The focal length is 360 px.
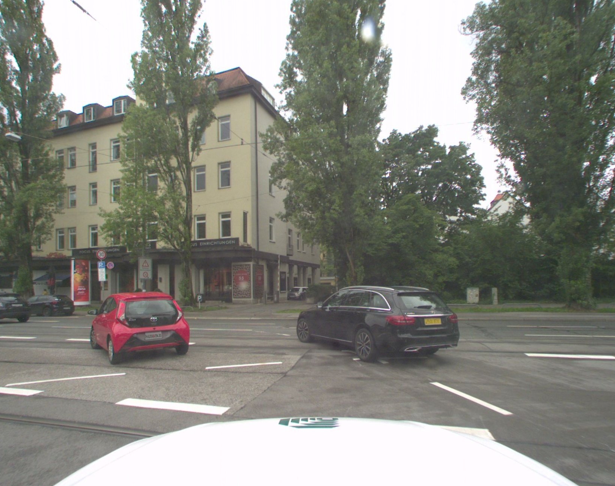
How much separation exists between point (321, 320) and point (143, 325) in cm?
399

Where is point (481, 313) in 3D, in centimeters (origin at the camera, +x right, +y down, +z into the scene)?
(861, 346, 1785)

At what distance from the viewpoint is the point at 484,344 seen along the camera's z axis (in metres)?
8.48

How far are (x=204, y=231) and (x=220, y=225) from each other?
420 centimetres

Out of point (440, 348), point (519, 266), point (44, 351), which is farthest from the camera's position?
point (519, 266)

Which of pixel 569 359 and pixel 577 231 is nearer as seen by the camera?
pixel 569 359

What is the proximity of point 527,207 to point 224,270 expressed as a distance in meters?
24.3

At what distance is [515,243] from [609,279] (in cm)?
735

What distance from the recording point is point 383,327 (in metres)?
6.51

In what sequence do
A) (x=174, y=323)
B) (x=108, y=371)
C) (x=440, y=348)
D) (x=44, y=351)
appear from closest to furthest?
(x=440, y=348) < (x=108, y=371) < (x=174, y=323) < (x=44, y=351)

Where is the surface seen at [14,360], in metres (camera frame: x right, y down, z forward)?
(-6.68, 2.64, 7.99)

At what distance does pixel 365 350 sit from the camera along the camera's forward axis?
707 centimetres

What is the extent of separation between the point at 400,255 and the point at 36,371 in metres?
22.4

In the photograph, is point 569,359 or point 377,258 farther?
point 377,258

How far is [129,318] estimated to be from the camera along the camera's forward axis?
7.22m

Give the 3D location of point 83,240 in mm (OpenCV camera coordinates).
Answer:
(-22863, -185, 37084)

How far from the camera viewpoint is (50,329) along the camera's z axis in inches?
558

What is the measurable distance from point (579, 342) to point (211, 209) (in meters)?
28.5

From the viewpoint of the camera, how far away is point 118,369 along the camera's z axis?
6751mm

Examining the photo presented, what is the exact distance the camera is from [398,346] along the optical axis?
242 inches

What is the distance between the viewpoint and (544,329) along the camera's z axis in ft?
36.7

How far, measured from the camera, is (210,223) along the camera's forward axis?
32151 millimetres
